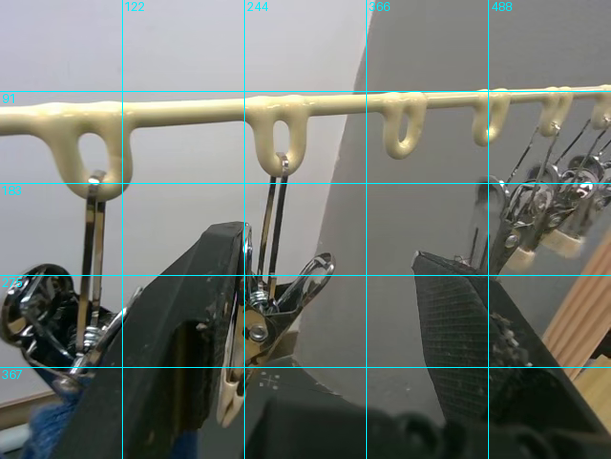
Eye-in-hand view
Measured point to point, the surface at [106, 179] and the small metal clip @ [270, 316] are 2.2 inches apart.
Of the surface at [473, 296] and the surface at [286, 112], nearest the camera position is the surface at [473, 296].
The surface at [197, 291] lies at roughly 2.7 inches from the camera.
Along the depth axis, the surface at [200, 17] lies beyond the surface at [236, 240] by 22.7 inches.
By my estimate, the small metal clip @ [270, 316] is 4.0 inches from the camera.
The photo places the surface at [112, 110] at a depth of 3.7 inches.
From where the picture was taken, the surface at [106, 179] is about 3.8 inches away.
